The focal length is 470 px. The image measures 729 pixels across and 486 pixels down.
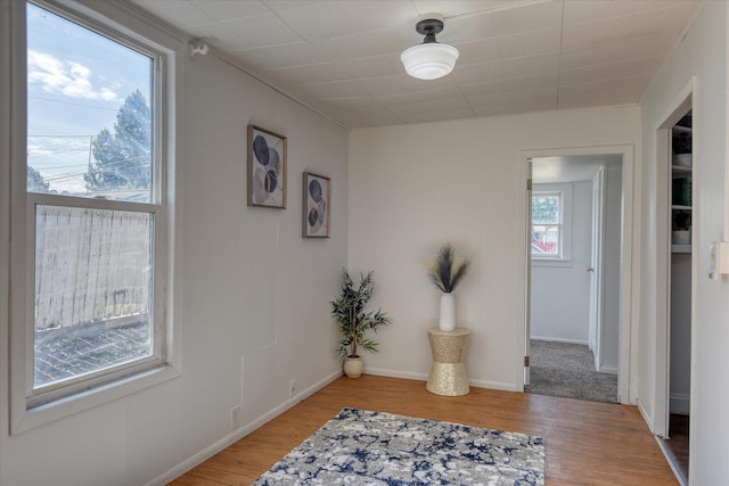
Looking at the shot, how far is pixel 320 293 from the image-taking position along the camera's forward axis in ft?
13.0

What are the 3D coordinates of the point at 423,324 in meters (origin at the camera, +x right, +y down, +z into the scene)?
(0.53, 0.75, 4.27)

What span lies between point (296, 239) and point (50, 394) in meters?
1.96

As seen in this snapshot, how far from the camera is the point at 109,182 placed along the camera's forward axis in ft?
6.95

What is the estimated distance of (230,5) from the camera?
7.02 ft

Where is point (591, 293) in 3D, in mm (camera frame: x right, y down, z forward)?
(2600, 574, 5371)

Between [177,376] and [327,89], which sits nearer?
[177,376]

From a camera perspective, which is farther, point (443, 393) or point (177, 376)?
point (443, 393)

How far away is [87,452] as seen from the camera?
6.46 feet

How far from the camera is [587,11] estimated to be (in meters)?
2.18

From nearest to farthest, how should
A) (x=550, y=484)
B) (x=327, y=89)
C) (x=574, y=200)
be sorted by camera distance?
(x=550, y=484) < (x=327, y=89) < (x=574, y=200)

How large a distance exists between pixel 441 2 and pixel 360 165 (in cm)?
243

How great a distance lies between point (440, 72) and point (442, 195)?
193 centimetres

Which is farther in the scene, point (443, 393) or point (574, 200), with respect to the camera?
point (574, 200)

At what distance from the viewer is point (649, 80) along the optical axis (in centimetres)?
309

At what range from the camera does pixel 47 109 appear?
1.85m

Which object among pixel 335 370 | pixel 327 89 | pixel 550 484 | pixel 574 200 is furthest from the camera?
pixel 574 200

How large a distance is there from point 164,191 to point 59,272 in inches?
25.5

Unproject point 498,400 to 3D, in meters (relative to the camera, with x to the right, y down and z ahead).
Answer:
(1.06, 1.24, 3.72)

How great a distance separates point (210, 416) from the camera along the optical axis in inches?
105

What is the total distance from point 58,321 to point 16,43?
3.45 ft

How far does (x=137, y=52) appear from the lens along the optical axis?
89.2 inches

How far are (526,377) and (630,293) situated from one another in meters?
1.09
